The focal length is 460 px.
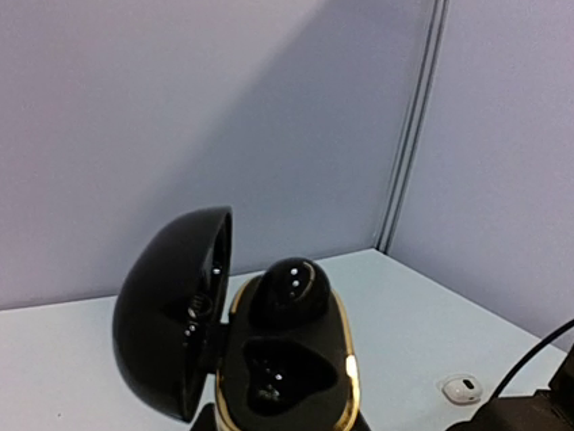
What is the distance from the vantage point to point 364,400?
53.8 centimetres

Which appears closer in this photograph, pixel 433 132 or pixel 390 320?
pixel 390 320

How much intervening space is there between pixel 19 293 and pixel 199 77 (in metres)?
0.388

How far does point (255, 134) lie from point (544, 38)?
588 millimetres

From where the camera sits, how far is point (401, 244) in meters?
1.061

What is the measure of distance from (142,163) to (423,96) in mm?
640

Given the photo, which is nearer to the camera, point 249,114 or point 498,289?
point 249,114

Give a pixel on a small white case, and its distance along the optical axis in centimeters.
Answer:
(462, 388), 55.4 centimeters

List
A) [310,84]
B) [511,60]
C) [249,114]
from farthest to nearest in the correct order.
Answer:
[511,60] > [310,84] > [249,114]

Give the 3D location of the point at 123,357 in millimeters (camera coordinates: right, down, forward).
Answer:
(-24, 21, 63)

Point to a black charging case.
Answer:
(279,388)

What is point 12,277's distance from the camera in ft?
1.743

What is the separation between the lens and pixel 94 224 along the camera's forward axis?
0.587 metres

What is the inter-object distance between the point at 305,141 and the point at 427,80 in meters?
0.356

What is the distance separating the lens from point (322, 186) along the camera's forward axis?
87.0 centimetres

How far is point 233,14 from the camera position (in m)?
0.606

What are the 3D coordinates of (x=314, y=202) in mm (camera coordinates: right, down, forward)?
(53, -24, 872)

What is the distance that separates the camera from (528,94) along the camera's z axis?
79.0 cm

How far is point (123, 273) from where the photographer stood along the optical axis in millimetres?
648
